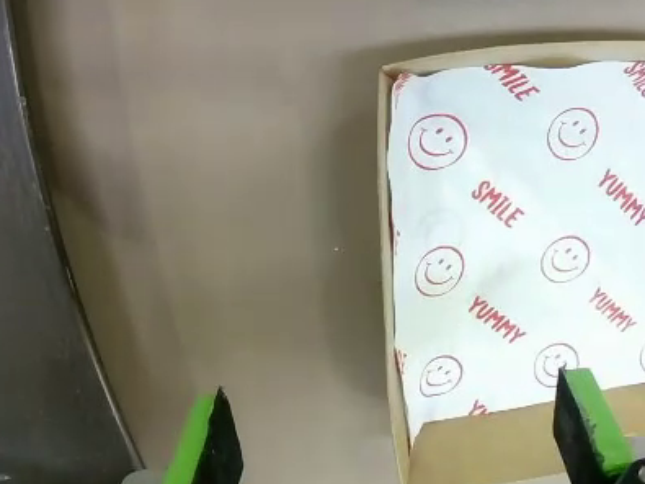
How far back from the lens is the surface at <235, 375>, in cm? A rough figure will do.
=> 21 centimetres
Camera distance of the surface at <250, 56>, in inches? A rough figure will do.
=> 6 inches
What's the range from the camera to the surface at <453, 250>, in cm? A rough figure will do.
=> 19 centimetres
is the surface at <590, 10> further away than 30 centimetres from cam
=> no
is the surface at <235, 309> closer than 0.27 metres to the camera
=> yes
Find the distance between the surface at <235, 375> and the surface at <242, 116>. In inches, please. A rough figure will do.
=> 4 inches
